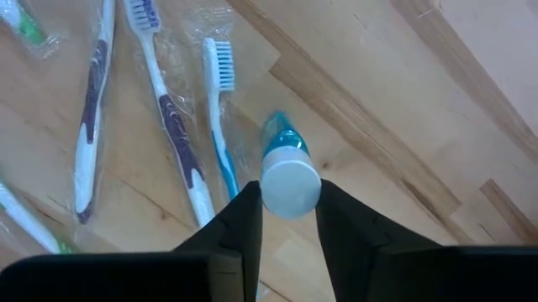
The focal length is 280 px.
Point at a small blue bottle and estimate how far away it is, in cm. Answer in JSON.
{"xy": [286, 171], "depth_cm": 9.7}
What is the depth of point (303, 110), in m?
0.18
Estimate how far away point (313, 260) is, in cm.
22.0
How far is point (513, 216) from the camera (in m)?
0.23
